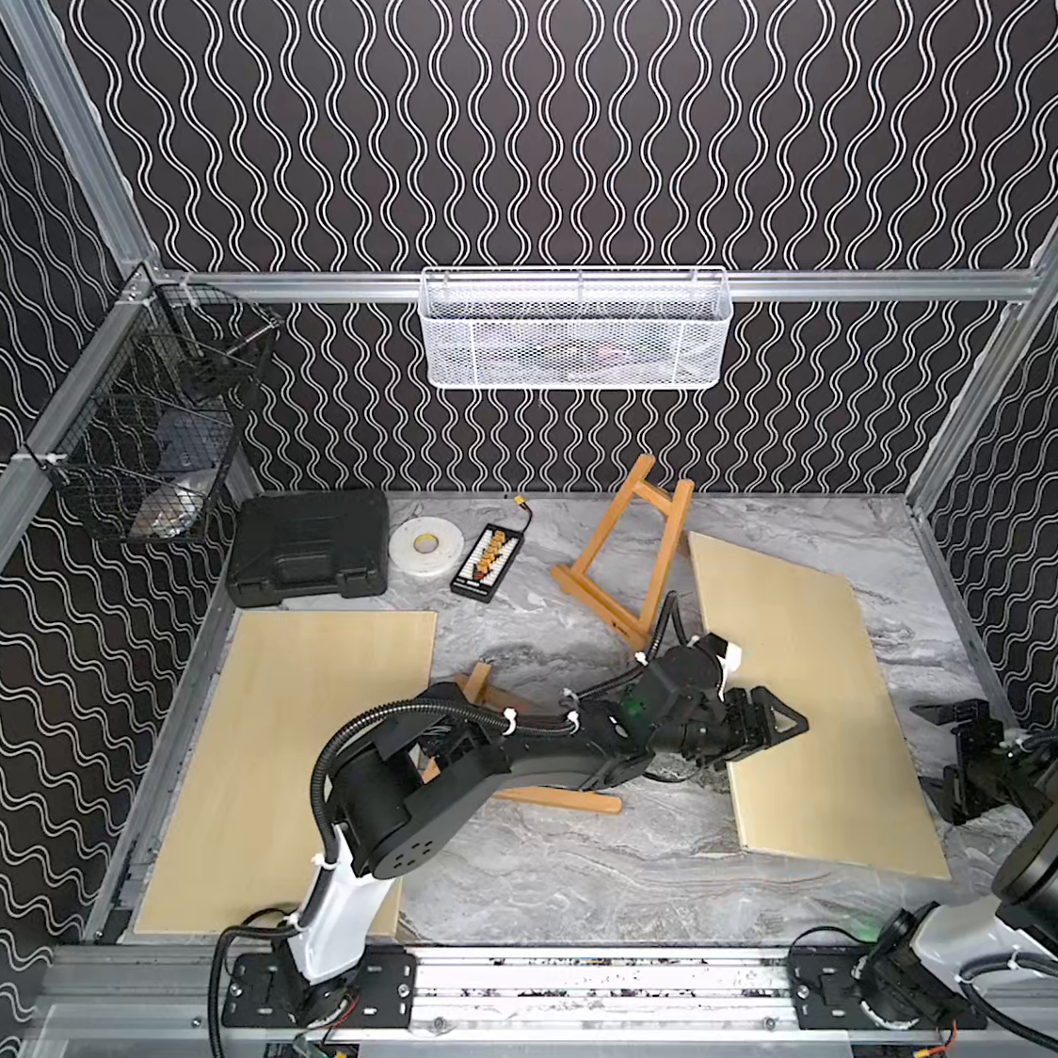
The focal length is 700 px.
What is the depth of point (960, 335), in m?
1.030
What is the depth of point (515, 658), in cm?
102.8
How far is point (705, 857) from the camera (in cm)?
85.5
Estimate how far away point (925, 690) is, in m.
0.990
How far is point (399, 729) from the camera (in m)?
0.536
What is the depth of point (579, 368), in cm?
91.5
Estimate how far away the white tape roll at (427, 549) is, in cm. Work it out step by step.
Opposite edges: (389, 549), (465, 549)
True size ≈ 12.5 cm
Size in pixels = 465 - 389 = 76 px
Depth = focal length × true size / size in pixels = 700 × 12.5 / 76 = 115.1 cm
